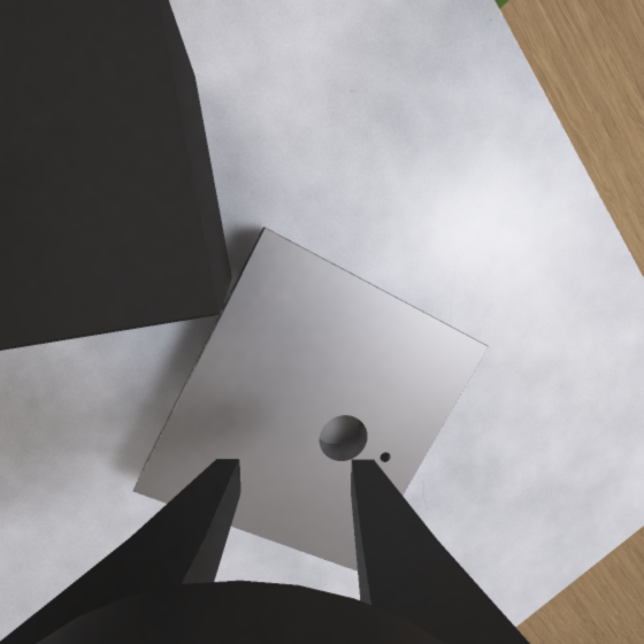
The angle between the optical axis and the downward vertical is 15°.
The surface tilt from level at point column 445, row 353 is 0°.
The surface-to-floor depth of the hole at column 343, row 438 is 1.8 cm.
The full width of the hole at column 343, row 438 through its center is 2.3 cm.
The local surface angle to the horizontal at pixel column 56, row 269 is 0°.
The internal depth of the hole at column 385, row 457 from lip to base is 0.7 cm.
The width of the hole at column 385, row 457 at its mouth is 0.5 cm.
